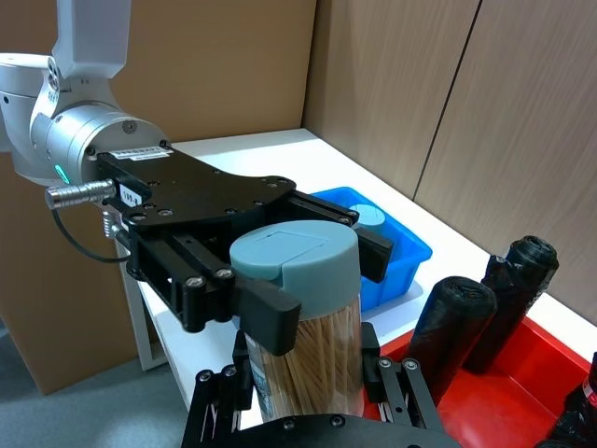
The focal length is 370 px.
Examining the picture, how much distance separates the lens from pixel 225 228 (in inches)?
5.88

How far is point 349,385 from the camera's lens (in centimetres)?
13.7

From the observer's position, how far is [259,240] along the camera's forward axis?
0.464 feet

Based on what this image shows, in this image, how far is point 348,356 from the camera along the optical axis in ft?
0.44

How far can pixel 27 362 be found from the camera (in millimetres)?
853

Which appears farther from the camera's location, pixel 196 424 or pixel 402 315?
pixel 402 315

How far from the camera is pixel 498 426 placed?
35.2 cm

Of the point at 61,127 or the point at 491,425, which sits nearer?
the point at 61,127

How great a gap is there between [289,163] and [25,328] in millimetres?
682

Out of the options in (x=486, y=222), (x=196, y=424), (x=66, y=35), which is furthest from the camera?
(x=486, y=222)

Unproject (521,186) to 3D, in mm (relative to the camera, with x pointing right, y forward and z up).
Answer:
(327, 530, 56)

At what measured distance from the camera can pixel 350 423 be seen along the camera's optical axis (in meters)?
0.11

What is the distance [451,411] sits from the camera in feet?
1.18

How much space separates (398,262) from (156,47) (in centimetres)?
58.2

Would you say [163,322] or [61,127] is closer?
[61,127]

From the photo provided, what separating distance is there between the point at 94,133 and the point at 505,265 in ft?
1.11

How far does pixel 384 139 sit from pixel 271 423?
0.69 meters

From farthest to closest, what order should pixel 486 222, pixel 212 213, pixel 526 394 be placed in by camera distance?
pixel 486 222
pixel 526 394
pixel 212 213

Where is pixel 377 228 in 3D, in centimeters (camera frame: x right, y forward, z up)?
(10.3, 47.0, -0.5)

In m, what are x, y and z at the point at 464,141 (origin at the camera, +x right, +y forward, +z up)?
(0.271, 0.591, 0.134)

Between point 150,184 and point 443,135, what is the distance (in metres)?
0.57

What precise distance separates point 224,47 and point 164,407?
0.87m

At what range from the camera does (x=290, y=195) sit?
184mm
